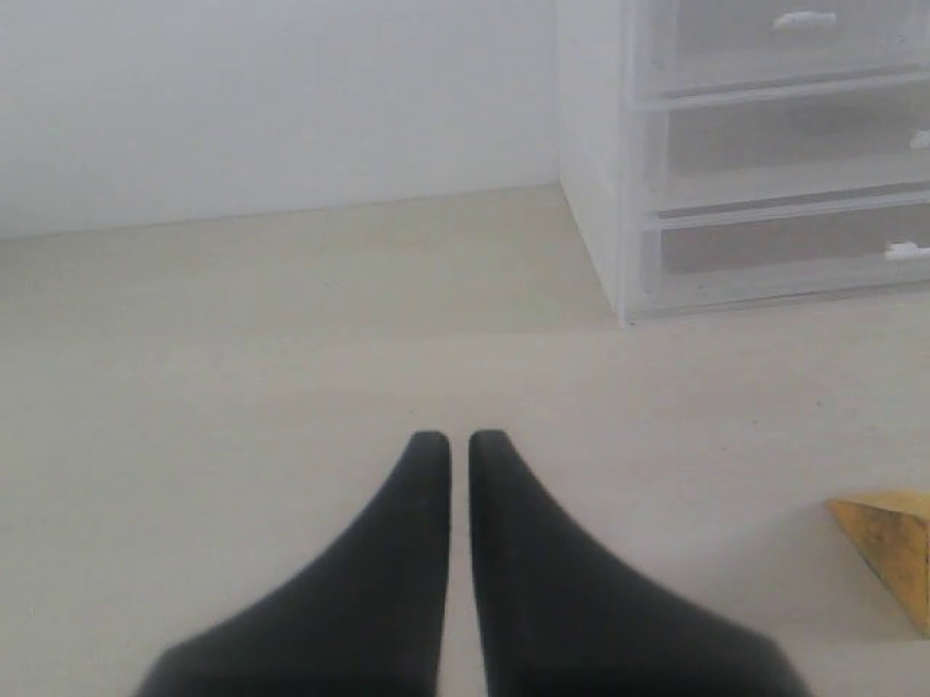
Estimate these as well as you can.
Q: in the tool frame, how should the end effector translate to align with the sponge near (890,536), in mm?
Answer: right: 169 mm / down: 111 mm
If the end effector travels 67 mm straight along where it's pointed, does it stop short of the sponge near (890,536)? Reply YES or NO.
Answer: YES
